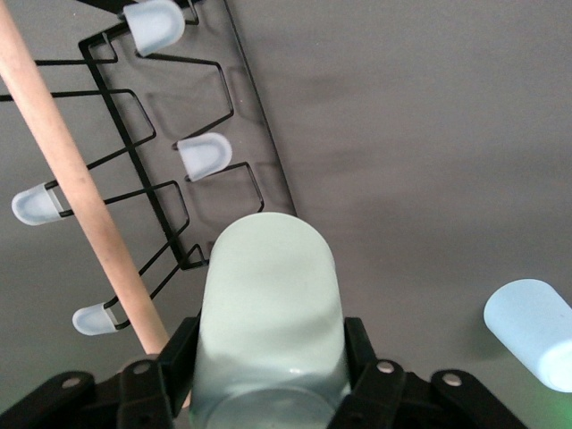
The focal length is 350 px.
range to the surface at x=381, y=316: 377mm
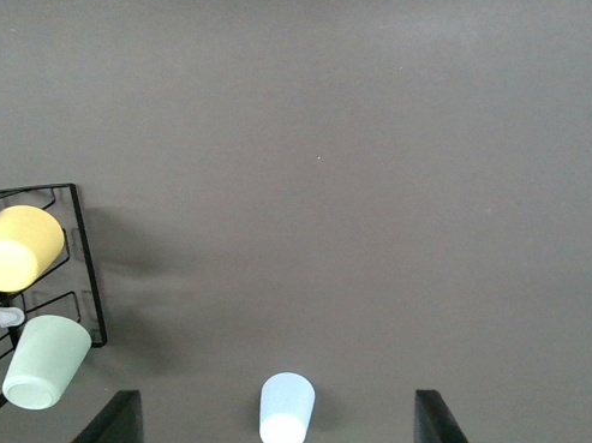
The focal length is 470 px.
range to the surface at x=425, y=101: 545mm
